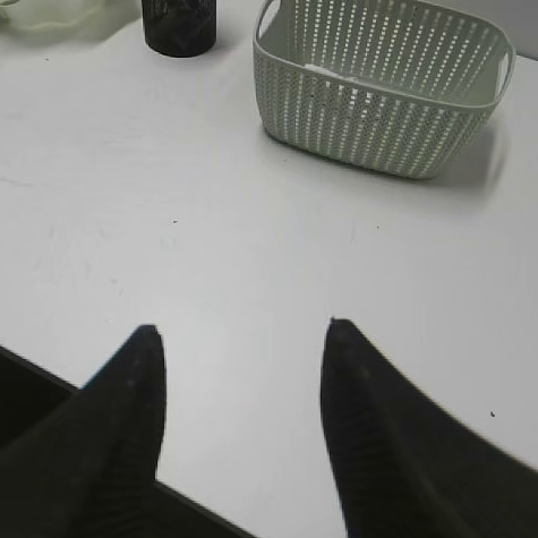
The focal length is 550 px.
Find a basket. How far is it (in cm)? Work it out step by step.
Pixel: (410, 113)
Edges: (254, 49), (492, 109)
Apparent size = √((492 − 254)² + (109 − 49)²) = 245 px
Physical size ≈ 18.9 cm
Distance from the camera = focal length × physical size / apparent size = 550 × 18.9 / 245 = 42.4 cm
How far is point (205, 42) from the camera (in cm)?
58.8
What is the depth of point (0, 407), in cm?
111.5
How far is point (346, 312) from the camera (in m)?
0.402
